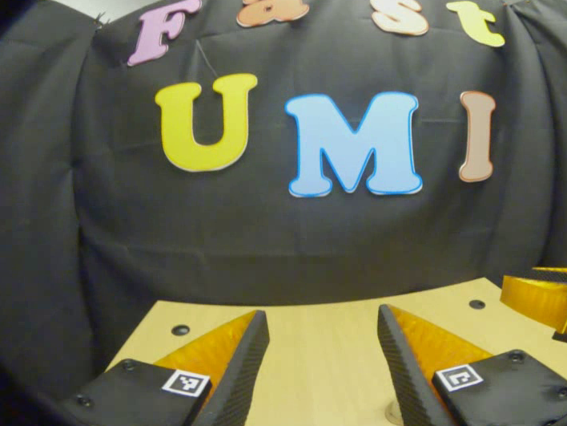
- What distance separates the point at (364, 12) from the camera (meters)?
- Approximately 0.625 meters.
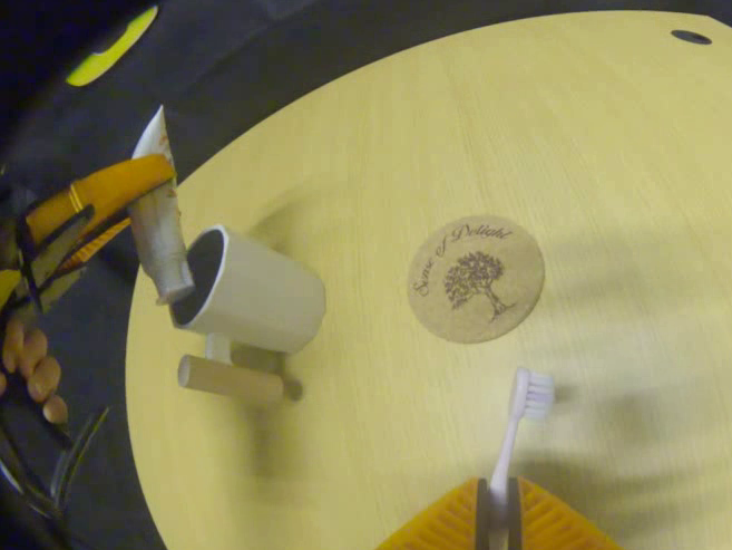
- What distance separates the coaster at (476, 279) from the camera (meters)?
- Approximately 0.217 meters.
